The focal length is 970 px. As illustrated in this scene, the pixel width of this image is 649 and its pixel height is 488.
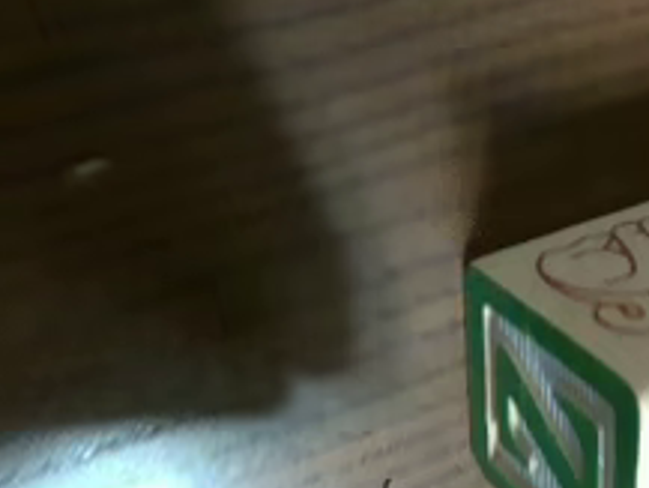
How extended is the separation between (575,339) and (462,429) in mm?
33

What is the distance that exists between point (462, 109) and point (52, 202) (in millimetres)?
42

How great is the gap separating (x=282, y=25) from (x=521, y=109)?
3.0 cm

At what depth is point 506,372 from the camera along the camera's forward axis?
0.106 meters

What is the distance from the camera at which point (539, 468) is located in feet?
0.340

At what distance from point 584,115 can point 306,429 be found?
1.88 inches

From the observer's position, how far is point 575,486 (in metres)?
0.097

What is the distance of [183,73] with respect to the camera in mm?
89

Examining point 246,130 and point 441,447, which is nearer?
point 246,130

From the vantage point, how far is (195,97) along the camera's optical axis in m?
0.090

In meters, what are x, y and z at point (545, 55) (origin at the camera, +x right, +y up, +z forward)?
(0.024, 0.021, 0.104)

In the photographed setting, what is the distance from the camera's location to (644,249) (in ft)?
0.345

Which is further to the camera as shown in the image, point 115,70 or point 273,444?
point 273,444

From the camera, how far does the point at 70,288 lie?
0.302 feet

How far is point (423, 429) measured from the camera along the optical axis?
0.118 m

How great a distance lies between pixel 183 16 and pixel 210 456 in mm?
47

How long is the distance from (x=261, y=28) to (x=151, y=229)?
2.1 centimetres

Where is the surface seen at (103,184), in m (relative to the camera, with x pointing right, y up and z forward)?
(-0.020, 0.005, 0.090)

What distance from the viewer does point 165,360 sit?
0.099 meters

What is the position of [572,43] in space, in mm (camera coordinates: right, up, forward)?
(28, 22, 105)
